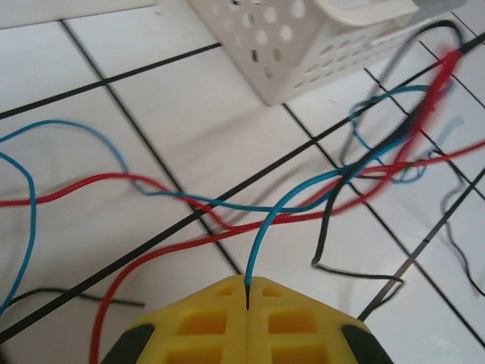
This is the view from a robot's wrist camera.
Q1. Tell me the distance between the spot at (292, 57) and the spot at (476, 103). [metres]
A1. They're about 0.235 metres apart.

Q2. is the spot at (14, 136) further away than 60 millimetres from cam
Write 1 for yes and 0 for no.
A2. 1

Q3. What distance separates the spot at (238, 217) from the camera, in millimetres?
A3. I'd say 170 millimetres.

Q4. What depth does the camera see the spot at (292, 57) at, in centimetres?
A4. Maybe 16.8 centimetres.

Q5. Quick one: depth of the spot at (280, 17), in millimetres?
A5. 160 millimetres from the camera.

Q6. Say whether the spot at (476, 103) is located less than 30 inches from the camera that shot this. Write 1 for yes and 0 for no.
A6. 1

